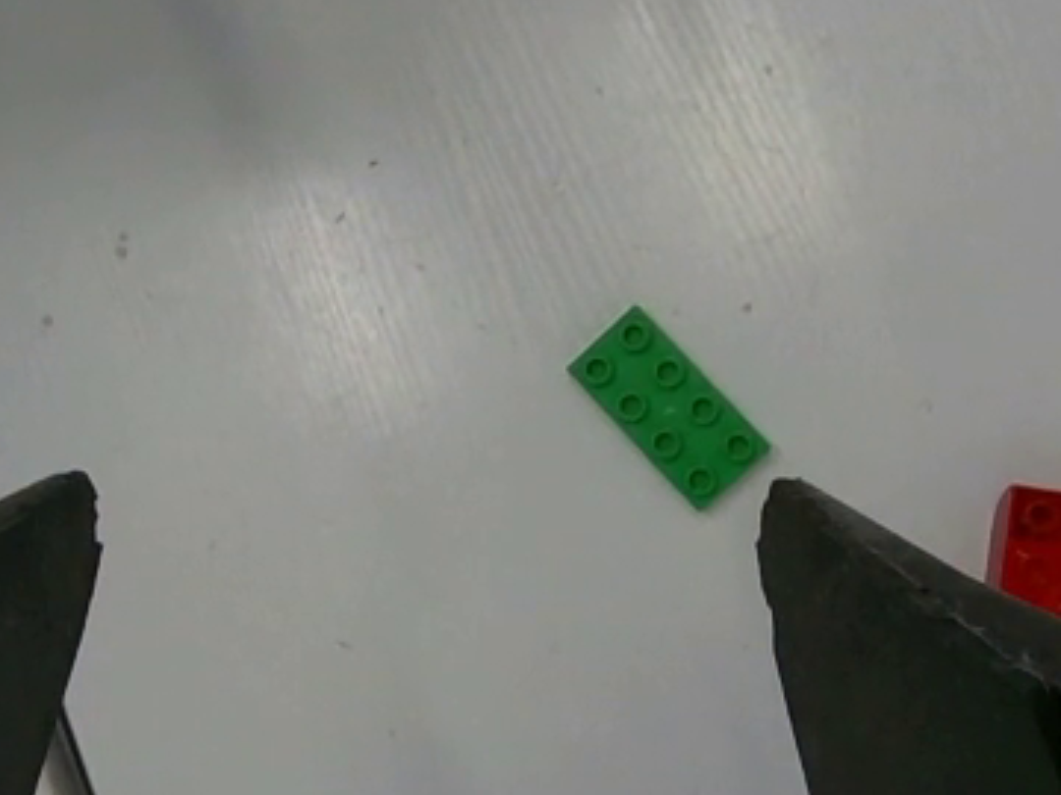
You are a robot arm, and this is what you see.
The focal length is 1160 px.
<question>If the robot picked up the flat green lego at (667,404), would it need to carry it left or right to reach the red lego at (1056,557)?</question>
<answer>right</answer>
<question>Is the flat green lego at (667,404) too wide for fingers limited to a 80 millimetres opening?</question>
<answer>no</answer>
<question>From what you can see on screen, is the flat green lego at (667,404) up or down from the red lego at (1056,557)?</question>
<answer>up</answer>
